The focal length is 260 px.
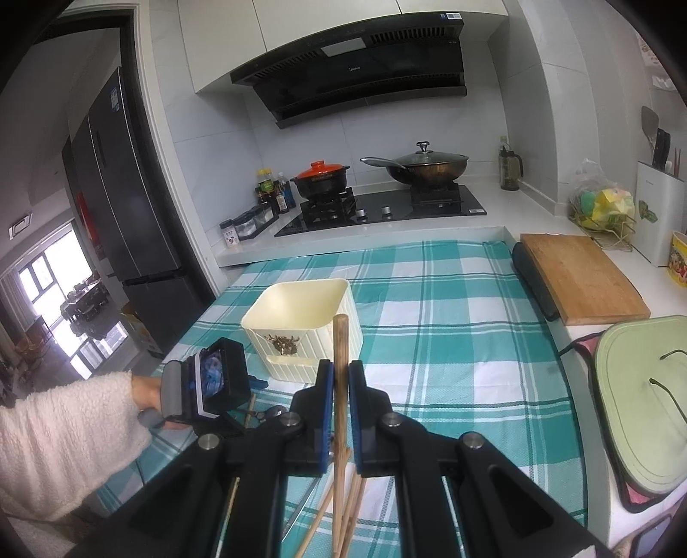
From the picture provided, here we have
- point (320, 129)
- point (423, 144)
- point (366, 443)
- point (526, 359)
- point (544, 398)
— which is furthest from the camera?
point (320, 129)

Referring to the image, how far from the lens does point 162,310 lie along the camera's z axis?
48.43 inches

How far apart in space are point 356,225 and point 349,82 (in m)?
0.637

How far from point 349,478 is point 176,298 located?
1.184 metres

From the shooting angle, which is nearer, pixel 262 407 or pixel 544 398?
pixel 544 398

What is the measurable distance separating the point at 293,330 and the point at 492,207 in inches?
30.45

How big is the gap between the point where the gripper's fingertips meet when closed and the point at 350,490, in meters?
0.228

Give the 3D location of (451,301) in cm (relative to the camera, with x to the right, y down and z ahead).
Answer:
(22.6, 1.0, 49.7)

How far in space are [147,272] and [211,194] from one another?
0.577 meters

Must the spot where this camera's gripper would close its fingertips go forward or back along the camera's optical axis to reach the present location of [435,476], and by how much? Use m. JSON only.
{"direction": "back", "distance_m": 0.079}

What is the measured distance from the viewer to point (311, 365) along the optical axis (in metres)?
0.385

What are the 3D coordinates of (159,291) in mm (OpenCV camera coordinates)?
(-917, -29, 1127)

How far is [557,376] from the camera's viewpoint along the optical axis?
283 mm

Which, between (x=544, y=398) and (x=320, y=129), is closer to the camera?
(x=544, y=398)

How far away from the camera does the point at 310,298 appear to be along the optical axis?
0.466 m

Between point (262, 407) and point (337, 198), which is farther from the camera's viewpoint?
point (337, 198)

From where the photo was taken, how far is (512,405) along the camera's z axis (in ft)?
0.924

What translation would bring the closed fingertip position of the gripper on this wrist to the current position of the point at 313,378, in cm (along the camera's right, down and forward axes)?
(-4.2, 9.3, 27.6)

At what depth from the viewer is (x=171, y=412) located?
0.750ft

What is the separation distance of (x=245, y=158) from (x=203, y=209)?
410 millimetres

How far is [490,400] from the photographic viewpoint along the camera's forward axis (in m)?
0.302

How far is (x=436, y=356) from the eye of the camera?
395 mm

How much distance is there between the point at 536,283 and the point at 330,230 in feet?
2.087

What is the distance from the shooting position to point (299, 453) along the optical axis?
0.066 metres

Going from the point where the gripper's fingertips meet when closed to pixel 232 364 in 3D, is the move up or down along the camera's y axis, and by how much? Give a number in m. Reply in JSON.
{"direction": "down", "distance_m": 0.039}

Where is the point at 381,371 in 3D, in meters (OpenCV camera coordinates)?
(0.067, 0.119, 0.405)

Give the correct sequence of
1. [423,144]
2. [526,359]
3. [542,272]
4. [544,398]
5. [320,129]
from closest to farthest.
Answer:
[544,398] < [526,359] < [542,272] < [423,144] < [320,129]
